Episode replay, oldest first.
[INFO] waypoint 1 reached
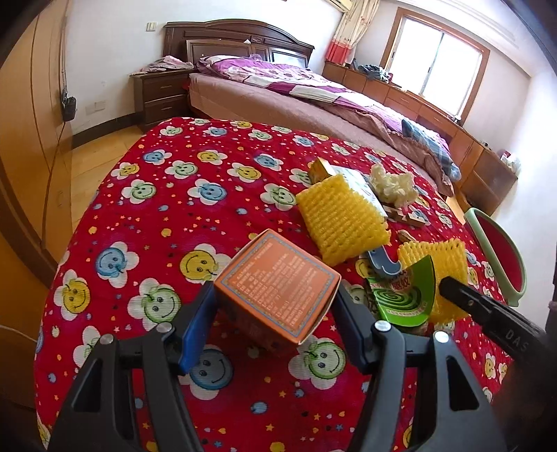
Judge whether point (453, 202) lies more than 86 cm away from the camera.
yes
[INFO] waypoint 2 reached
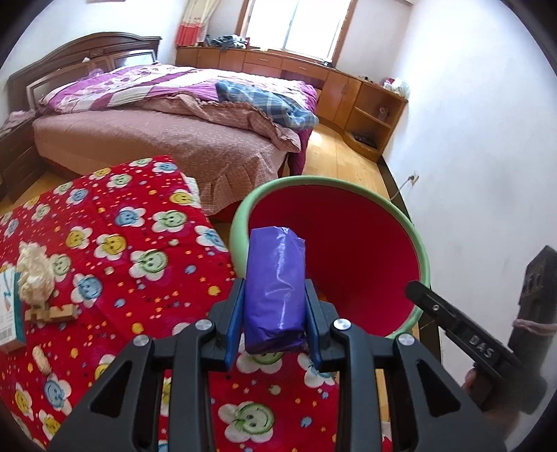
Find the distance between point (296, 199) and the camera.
30.3 cm.
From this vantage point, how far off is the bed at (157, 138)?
About 59.2 cm from the camera.
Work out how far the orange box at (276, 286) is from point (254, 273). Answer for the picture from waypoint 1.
Straight line: 1.1 cm.
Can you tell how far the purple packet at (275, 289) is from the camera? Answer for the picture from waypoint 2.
I'd estimate 9.8 cm.
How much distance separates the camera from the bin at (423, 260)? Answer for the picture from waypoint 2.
Approximately 22.6 cm.
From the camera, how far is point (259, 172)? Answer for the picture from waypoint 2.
Somewhere near 60.5 cm.
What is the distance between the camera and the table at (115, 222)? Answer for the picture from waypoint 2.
Approximately 19.2 cm.
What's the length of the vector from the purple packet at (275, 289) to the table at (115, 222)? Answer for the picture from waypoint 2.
I get 20.8 cm.
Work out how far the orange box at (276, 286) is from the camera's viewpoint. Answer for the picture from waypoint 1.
That's 9.4 cm.
